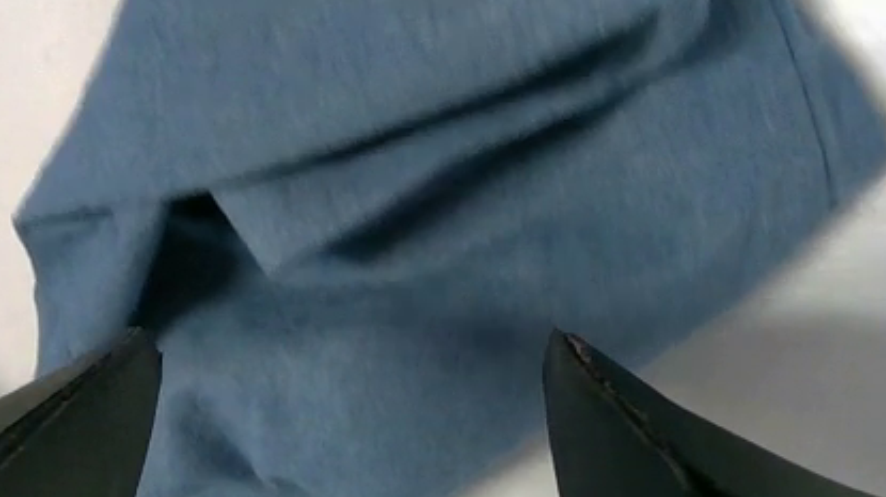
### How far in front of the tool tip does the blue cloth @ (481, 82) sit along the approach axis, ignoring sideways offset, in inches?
2.3 in.

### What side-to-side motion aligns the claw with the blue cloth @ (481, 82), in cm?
Right 2.6 cm.

